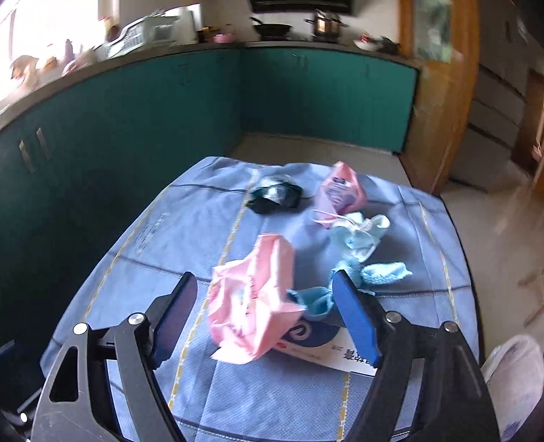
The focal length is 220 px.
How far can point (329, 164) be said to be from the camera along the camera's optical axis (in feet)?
4.525

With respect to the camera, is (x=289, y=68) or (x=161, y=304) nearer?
(x=161, y=304)

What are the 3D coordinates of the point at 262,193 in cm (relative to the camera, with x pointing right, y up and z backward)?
(-1.4, 3.7, -29.7)

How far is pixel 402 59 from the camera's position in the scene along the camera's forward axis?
97.7 centimetres

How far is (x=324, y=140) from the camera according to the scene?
1.591m

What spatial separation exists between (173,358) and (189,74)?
108.8 cm

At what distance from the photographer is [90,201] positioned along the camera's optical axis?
501mm

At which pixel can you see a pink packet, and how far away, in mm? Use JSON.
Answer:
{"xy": [340, 189], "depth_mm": 260}

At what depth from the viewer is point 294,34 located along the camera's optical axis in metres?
1.356

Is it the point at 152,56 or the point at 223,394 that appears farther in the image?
the point at 152,56

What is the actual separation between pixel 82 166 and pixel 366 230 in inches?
28.04

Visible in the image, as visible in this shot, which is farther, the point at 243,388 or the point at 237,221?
the point at 237,221

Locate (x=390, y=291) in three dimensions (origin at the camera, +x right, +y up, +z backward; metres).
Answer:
(0.136, -0.082, -0.216)

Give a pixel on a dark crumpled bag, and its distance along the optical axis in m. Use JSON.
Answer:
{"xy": [276, 195], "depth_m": 0.295}

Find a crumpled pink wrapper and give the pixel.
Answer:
(254, 298)

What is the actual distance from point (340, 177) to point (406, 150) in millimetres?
1533

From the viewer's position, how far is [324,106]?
4.582ft

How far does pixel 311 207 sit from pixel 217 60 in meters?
1.179

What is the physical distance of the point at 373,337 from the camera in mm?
65

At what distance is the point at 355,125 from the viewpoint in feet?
4.707
